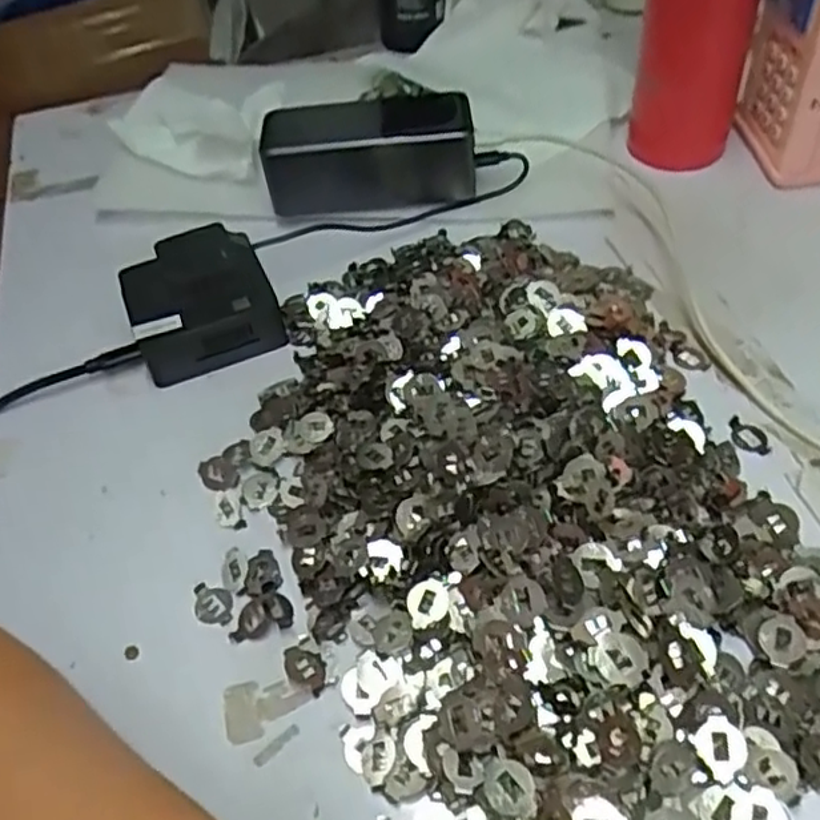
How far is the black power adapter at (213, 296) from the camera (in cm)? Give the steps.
Edge pixels: (130, 324), (267, 277)
True size ≈ 8.1 cm
Size in pixels = √((267 − 130)² + (324 − 277)²) = 145 px
Focal length ≈ 780 px
Distance from the camera = focal length × true size ÷ size in pixels = 780 × 8.1 ÷ 145 = 43.6 cm
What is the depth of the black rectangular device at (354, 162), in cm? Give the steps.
Edge pixels: (261, 166), (474, 142)
True size ≈ 13.6 cm
Size in pixels = √((474 − 261)² + (166 − 142)²) = 214 px
Distance from the camera = focal length × true size ÷ size in pixels = 780 × 13.6 ÷ 214 = 49.6 cm
